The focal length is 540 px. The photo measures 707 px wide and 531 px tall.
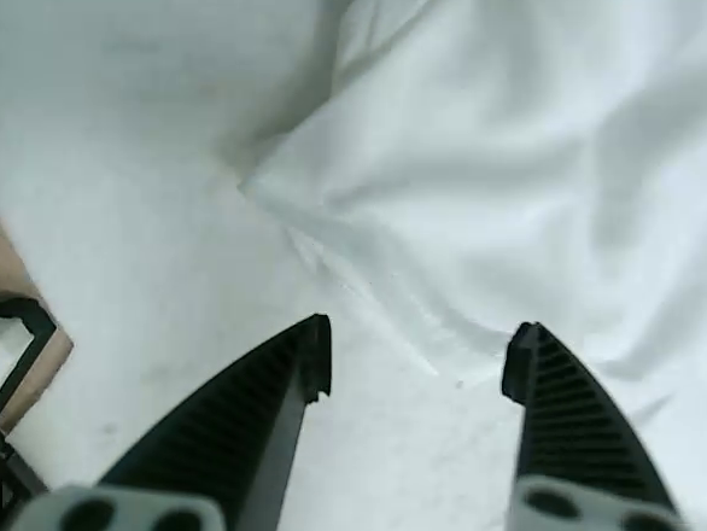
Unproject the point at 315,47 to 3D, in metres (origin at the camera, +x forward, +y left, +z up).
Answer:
(0.154, 0.011, 0.061)

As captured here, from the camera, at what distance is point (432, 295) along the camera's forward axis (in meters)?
0.19

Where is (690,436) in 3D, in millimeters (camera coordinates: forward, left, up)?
(217, -135, -69)

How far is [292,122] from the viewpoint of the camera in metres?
0.16

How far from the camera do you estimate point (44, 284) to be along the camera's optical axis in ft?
0.62

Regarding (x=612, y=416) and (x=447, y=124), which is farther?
(x=447, y=124)

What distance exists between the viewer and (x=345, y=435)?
0.717 feet

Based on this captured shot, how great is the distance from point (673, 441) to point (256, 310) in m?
0.17

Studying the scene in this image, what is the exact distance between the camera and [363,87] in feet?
0.52

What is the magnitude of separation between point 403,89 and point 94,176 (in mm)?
100

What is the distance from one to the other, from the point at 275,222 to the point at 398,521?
0.15 metres

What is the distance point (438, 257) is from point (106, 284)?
4.51 inches

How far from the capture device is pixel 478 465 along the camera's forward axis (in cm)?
22.5

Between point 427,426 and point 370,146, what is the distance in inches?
4.51

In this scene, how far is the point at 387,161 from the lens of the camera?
169mm

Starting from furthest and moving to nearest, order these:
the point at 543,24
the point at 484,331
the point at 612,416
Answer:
the point at 484,331 > the point at 543,24 > the point at 612,416

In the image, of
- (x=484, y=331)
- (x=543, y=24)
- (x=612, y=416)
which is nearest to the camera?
(x=612, y=416)

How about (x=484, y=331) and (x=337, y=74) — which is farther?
(x=484, y=331)

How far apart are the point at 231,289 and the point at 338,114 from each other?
0.07 m

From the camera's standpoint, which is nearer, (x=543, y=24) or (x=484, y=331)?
(x=543, y=24)

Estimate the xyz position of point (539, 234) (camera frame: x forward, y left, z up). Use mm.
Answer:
(182, -63, 10)

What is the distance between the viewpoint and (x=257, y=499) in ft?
0.28

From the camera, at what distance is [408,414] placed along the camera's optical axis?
0.701 feet
